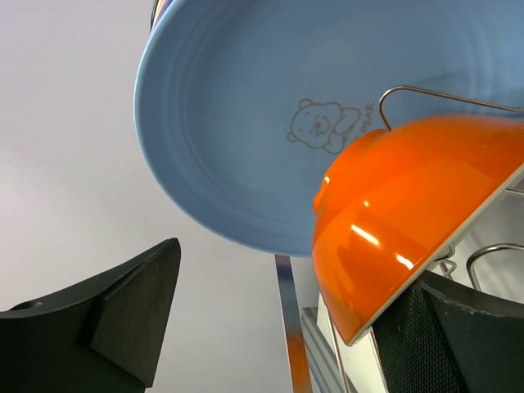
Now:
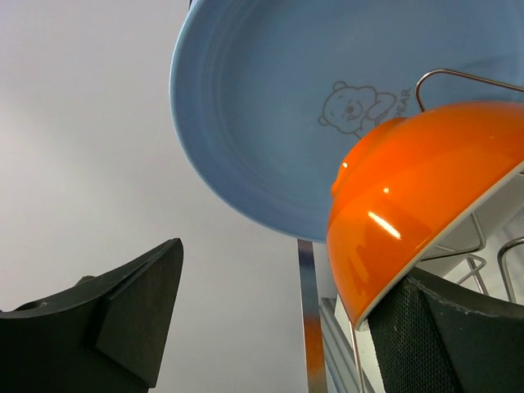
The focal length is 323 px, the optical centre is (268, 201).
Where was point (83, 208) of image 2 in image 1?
[48, 233]
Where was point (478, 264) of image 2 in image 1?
[449, 267]
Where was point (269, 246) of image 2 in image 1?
[247, 259]
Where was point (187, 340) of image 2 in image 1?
[168, 362]
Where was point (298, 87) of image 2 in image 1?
[265, 105]
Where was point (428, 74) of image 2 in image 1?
[389, 90]
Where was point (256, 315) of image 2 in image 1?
[238, 330]
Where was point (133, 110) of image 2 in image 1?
[97, 129]
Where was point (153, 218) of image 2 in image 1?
[125, 239]
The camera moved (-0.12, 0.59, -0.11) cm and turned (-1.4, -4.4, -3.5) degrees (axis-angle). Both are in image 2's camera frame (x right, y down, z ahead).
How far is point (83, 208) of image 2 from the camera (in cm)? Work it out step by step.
Same point in image 1: (48, 233)
Lens distortion: small
Without the rotation = (48, 233) rotated by (1.4, 4.4, 3.5) degrees = (82, 212)
Disparity in y = 212 - 208 = 4 px, too small to triangulate
Estimated depth ≈ 47.1 cm
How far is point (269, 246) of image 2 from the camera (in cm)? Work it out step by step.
Same point in image 1: (247, 259)
Lens distortion: small
Without the rotation = (247, 259) rotated by (1.4, 4.4, 3.5) degrees = (269, 250)
Disparity in y = 250 - 246 = 4 px, too small to triangulate
Estimated depth ≈ 51.3 cm
